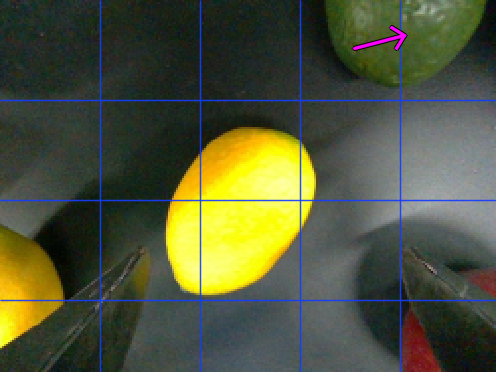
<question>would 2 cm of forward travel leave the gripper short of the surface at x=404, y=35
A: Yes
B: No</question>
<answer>A</answer>
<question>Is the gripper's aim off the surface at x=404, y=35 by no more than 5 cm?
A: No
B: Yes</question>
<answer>A</answer>
